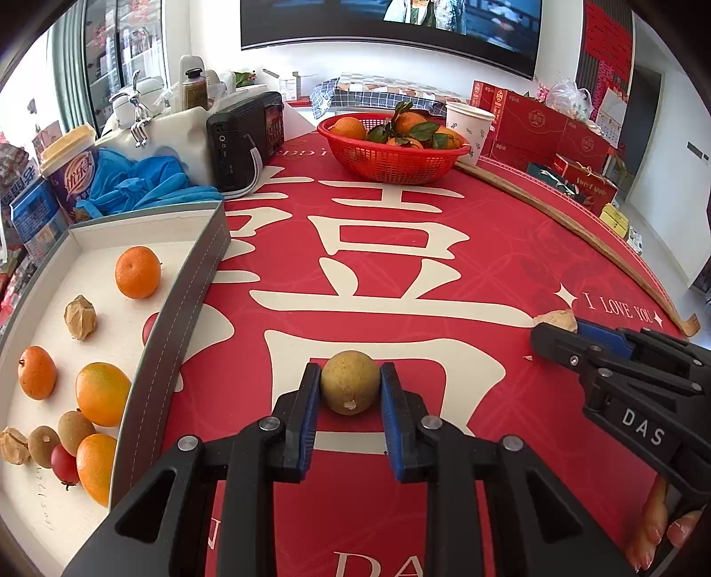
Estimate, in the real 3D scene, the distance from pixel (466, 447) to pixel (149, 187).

0.308 meters.

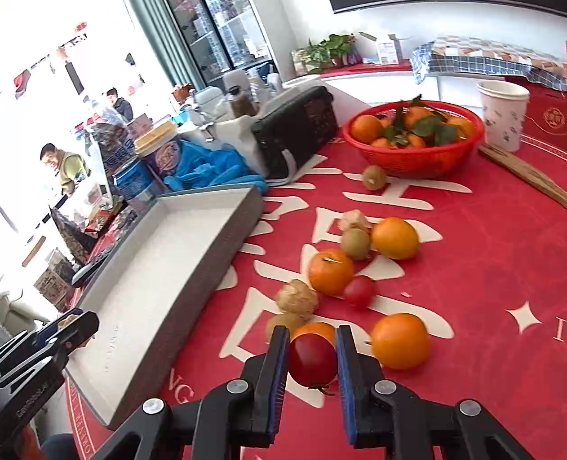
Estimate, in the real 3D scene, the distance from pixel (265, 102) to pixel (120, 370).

0.375 meters.

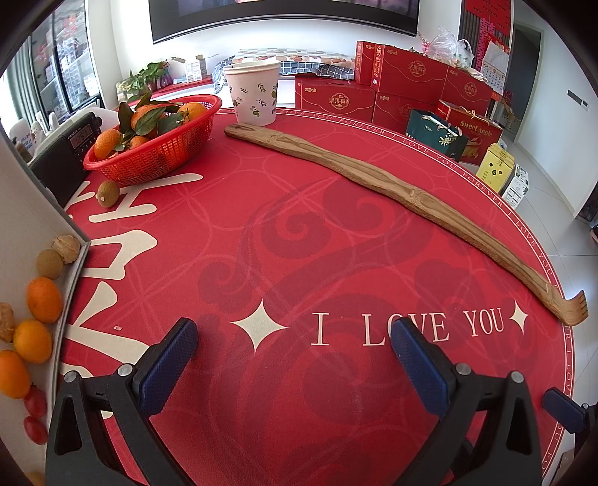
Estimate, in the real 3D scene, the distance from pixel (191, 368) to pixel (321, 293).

0.081 meters.

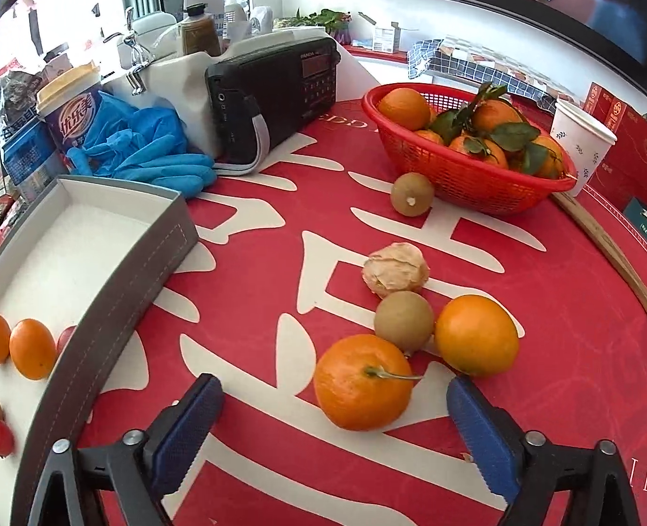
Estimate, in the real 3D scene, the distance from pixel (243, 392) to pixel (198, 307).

0.052 meters.

